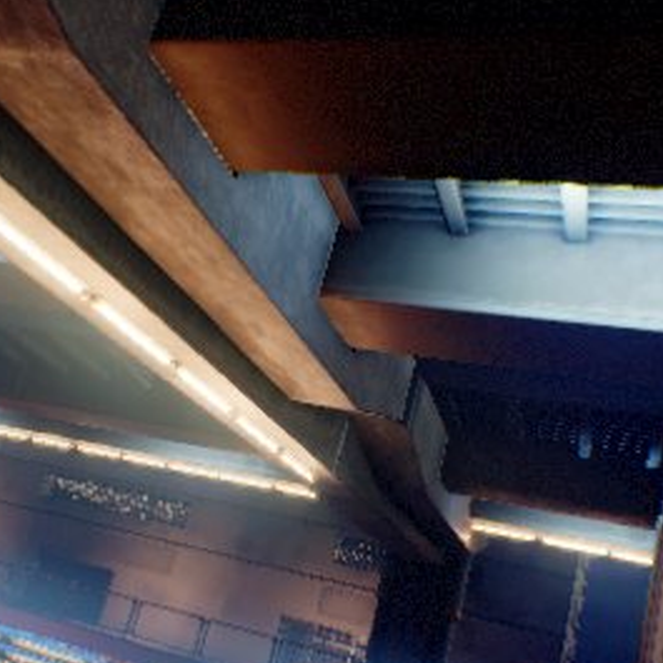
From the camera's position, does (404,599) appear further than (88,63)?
Yes

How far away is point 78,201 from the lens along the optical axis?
31.6 feet

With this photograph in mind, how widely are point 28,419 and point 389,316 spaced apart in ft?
85.5

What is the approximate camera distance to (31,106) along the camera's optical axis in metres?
8.29

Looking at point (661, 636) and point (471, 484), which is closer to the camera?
point (661, 636)

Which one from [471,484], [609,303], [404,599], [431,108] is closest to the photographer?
[431,108]

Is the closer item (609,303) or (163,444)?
(609,303)

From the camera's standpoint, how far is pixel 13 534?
51096 millimetres

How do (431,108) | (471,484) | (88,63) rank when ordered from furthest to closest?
(471,484)
(431,108)
(88,63)

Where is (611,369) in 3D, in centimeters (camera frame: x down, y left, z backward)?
(65, -442, -1266)

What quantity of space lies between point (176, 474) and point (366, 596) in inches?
598

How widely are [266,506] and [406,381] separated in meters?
30.5

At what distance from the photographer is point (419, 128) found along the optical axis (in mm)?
8424

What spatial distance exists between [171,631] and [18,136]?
137ft

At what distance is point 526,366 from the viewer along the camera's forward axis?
44.1 feet

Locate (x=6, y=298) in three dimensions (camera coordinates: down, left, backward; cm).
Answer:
(-61, 701, -1740)

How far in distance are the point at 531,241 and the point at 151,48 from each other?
6.35 m

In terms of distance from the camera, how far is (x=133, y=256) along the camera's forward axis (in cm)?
1070

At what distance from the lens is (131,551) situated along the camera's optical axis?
48.4 m

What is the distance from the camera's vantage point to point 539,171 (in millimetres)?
8550

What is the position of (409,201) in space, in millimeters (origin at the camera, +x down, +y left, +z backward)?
(-1939, -1195, -12704)

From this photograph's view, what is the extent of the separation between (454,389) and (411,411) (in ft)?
4.85

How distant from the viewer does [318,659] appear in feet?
145
